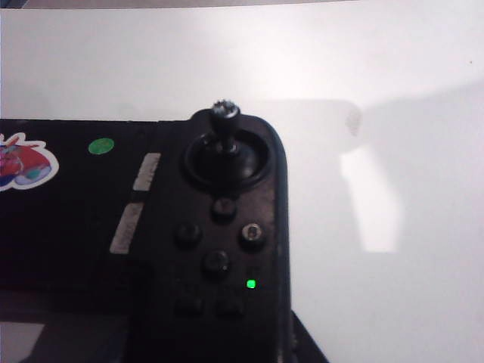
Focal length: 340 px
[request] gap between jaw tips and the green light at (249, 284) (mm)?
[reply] 17
